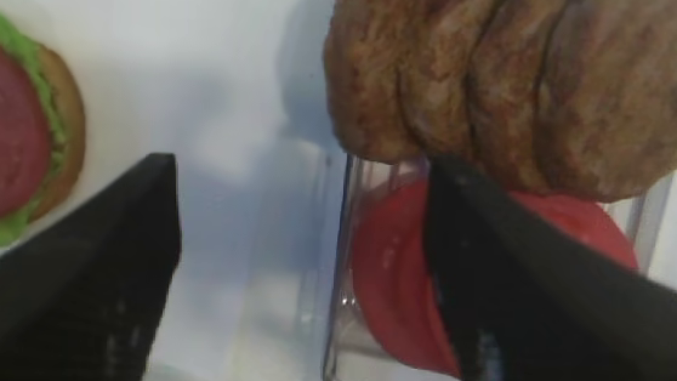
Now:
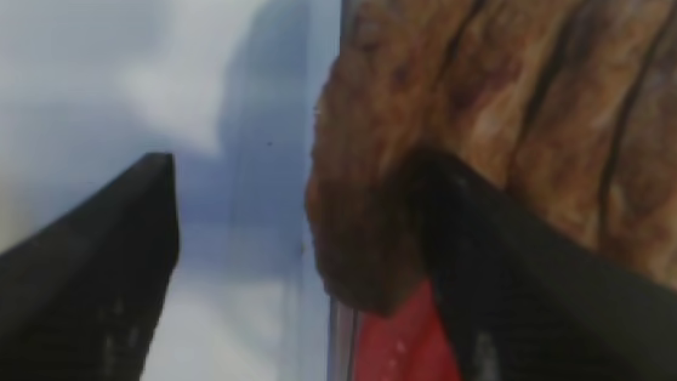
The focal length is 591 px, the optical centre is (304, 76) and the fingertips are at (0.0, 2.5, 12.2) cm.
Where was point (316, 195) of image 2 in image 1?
[330, 46]
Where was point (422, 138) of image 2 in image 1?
[406, 30]
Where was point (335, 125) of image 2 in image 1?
[345, 3]
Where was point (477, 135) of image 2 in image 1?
[441, 28]
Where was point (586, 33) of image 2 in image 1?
out of view
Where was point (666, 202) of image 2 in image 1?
[574, 92]
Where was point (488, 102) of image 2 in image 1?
[451, 9]
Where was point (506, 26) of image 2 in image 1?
out of view
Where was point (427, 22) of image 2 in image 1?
out of view
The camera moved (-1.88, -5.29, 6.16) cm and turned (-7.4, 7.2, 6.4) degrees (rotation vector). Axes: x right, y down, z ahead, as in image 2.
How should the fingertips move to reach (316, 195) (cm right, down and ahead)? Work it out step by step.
Same point in image 1: (330, 46)
Lens distortion: small
Without the rotation = (330, 46) rotated by (7.4, -7.2, -6.4) degrees = (248, -30)
Shift in y = -30 - 195 = -225 px
Pixels from centre = -30 - 76 = -106 px
Depth = (focal length * move down - pixels from centre * move ahead) / shift = (591 * (-5.29) - (-106) * 6.16) / (-225) = (-3126.39 - (-652.96)) / (-225) = -2473.43 / (-225) = 11.0 cm
Right of the camera = (x - centre x) * depth / focal length = (316 - 304) * 11.0 / 591 = 0.2 cm
Down from the camera = (y - centre y) * depth / focal length = (195 - 76) * 11.0 / 591 = 2.2 cm
From the fingertips = (right, down, depth) - fingertips = (0.2, 2.2, 11.0) - (0.0, 2.5, 12.2) = (0.2, -0.3, -1.2) cm
Between the fingers? yes
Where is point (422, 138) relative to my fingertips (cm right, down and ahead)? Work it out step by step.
Same point in image 1: (406, 30)
Lens distortion: small
Without the rotation = (406, 30) rotated by (7.4, -7.2, -6.4) degrees = (322, -54)
Shift in y = -54 - 138 = -192 px
Pixels from centre = -54 - 76 = -130 px
Depth = (focal length * move down - pixels from centre * move ahead) / shift = (591 * (-5.29) - (-130) * 6.16) / (-192) = (-3126.39 - (-800.8)) / (-192) = -2325.59 / (-192) = 12.1 cm
Right of the camera = (x - centre x) * depth / focal length = (422 - 304) * 12.1 / 591 = 2.4 cm
Down from the camera = (y - centre y) * depth / focal length = (138 - 76) * 12.1 / 591 = 1.3 cm
From the fingertips = (right, down, depth) - fingertips = (2.4, 1.3, 12.1) - (0.0, 2.5, 12.2) = (2.4, -1.2, -0.1) cm
Between the fingers? maybe
